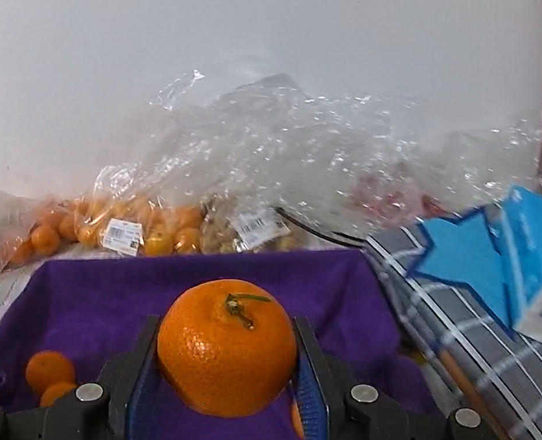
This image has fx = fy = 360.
From the camera, how far is the spot at pixel (510, 182) in cm?
Looks like 39.3 cm.
Tell me how far into the scene the spot at pixel (161, 66) sits, measured from the camera. (in cm)
Roughly 40.0 cm.
Let me know whether the spot at pixel (458, 86) is farther from the camera than 20 cm.
Yes
Which is the more faraway one, the spot at pixel (488, 382) or the spot at pixel (511, 273)?
The spot at pixel (511, 273).
Camera-to-spot at pixel (67, 79) range in cm?
Maybe 39.5 cm.
What's the depth to the spot at pixel (198, 219) in cm?
39.9 cm from the camera.
